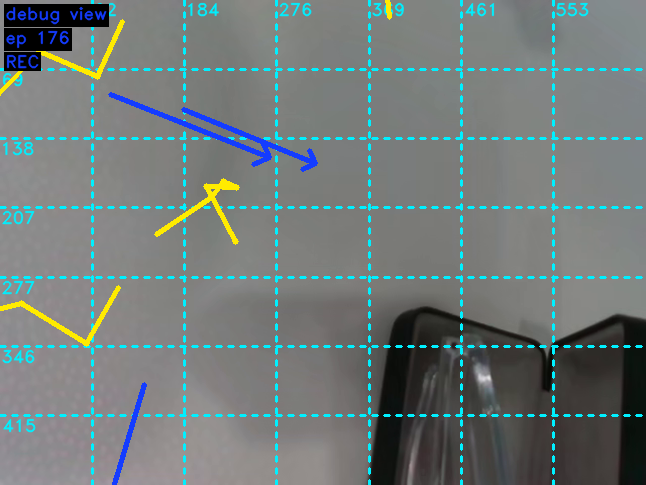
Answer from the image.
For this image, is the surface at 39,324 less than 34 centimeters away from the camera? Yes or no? Yes
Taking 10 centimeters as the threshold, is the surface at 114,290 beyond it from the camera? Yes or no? Yes
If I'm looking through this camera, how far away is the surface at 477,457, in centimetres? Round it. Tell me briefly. About 23 centimeters from the camera.
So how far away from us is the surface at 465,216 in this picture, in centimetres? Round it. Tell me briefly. Close to 27 centimeters.
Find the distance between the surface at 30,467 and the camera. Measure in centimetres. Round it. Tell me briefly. 18 centimeters from the camera.
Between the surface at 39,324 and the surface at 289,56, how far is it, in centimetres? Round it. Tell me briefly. Looks like 14 centimeters.
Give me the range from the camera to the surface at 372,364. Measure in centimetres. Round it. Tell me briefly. Roughly 23 centimeters.
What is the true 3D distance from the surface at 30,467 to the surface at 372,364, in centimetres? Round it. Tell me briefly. Around 12 centimeters, point to point.
